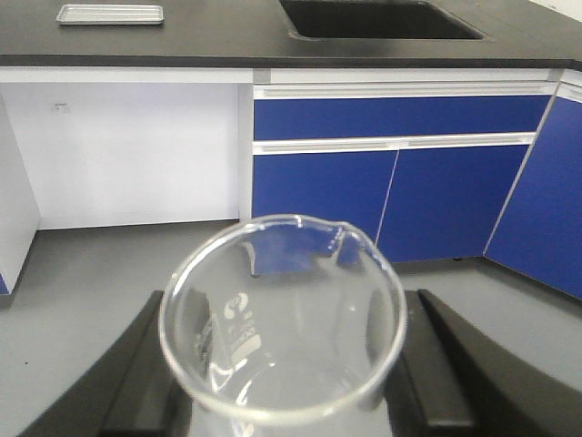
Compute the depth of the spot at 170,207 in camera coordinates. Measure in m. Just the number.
1.601
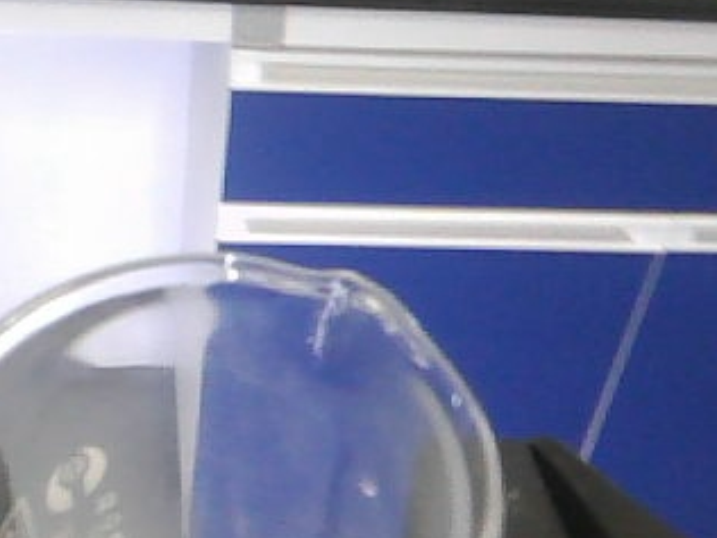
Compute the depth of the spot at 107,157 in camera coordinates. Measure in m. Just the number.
1.287
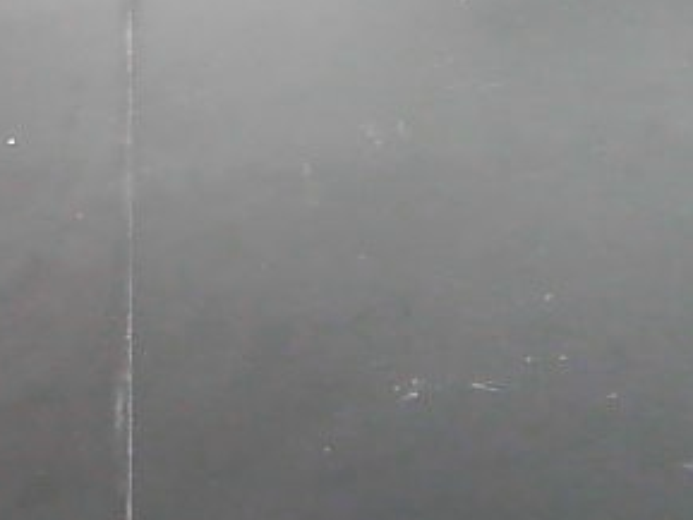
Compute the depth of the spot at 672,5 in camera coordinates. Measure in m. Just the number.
0.553
